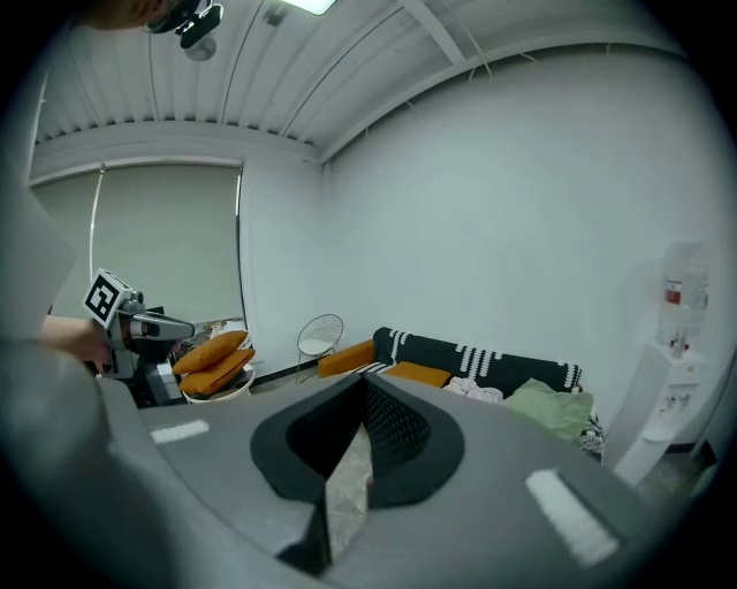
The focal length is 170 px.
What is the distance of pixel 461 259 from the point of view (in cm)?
120.4

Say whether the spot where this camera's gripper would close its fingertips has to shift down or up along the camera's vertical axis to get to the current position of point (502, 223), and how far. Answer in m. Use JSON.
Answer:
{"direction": "up", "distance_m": 0.500}

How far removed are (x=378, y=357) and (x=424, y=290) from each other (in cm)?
82.3

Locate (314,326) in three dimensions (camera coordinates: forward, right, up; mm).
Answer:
(2199, -638, -487)

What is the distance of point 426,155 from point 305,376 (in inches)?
105.73

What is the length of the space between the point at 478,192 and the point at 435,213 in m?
0.367

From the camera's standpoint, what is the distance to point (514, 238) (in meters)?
0.925

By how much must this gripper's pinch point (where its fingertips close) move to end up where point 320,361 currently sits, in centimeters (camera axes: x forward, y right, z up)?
(132.9, -37.0, -58.6)

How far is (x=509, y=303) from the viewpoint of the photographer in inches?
38.76

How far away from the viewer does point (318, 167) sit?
2153 millimetres

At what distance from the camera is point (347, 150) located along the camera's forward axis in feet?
6.329

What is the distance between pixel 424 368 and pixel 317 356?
3.539 ft

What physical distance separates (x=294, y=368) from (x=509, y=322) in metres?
2.345

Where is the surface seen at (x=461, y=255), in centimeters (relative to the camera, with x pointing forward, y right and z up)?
(120.2, 73.4, 24.9)

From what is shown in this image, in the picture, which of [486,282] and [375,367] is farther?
[375,367]

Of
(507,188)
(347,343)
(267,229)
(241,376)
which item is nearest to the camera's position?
(507,188)

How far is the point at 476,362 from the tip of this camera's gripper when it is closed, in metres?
1.408

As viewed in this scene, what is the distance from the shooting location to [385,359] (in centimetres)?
164.5

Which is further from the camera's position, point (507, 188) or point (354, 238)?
point (354, 238)

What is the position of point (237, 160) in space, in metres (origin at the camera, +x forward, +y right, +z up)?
(1.530, -1.512, 1.545)

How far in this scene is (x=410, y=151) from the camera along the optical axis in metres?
1.357

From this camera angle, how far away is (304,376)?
196.7 cm

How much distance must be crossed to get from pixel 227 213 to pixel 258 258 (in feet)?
2.289

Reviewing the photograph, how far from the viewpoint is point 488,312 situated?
109.1 centimetres

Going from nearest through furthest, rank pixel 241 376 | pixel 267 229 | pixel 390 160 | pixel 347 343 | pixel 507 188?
pixel 507 188, pixel 241 376, pixel 390 160, pixel 267 229, pixel 347 343

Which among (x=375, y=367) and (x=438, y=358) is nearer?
(x=438, y=358)

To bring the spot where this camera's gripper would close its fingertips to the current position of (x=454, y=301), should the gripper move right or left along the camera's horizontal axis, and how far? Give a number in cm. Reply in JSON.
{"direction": "right", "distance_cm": 71.5}
